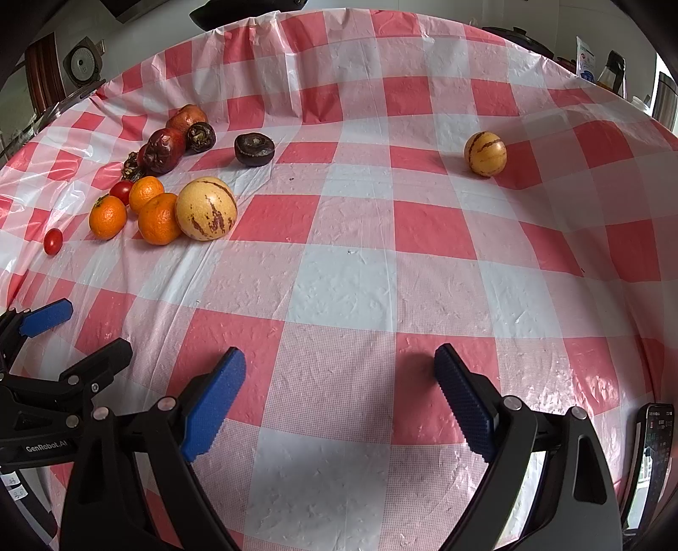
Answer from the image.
Between pixel (528, 142) and pixel (200, 476), the object deeper in the scene is pixel (528, 142).
In camera coordinates, pixel (539, 420) has a depth of six centimetres.
Measured from the camera, pixel (129, 318) is thirteen centimetres away.
The camera depth at pixel (402, 96) is twenty-six centimetres.
The estimated depth of pixel (351, 504) from the camera is eight centimetres.
Pixel (311, 127) sits thirty centimetres from the camera.
